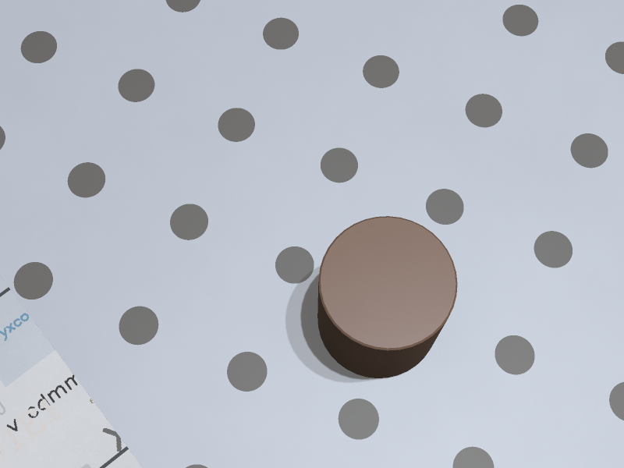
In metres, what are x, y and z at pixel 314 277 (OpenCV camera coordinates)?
(0.001, 0.017, 0.401)

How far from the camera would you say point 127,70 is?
430 mm

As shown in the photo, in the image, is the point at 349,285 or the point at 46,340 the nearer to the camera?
the point at 349,285

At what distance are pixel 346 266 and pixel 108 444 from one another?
0.12 meters

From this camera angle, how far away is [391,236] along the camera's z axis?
1.137ft

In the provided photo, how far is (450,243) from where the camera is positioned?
0.41m

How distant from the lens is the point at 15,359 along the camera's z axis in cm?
39.1

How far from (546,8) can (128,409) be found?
24.7cm

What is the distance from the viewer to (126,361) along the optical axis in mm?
391

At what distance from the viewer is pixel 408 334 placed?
1.103 ft

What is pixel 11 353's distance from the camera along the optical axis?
1.284 ft

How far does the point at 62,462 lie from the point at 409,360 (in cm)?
13.8

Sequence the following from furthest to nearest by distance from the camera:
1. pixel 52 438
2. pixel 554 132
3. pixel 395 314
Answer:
pixel 554 132 → pixel 52 438 → pixel 395 314

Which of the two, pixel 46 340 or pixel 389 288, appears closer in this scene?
pixel 389 288

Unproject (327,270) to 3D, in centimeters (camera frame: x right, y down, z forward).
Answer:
(0.5, 1.2, 34.3)

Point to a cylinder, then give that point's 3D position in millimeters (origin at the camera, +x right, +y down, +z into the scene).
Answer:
(384, 296), at (25, 21, 340)

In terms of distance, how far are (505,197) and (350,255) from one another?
0.320 ft

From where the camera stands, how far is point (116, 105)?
0.42 m
